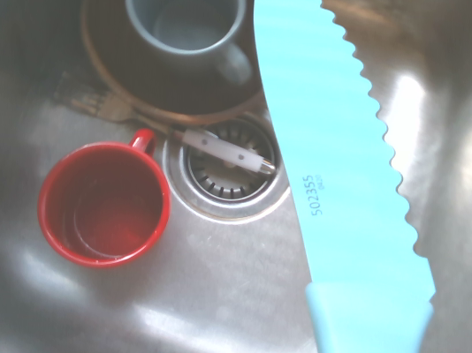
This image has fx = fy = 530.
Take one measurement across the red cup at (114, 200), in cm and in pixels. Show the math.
True span ≈ 9.0 cm
Opposite edges: (40, 223), (168, 184)
Span in the image = sqrt((168 - 40)^2 + (223 - 184)^2) = 134 px
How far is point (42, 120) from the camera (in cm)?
46.0
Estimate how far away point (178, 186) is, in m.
0.46
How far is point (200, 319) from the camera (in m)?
0.43
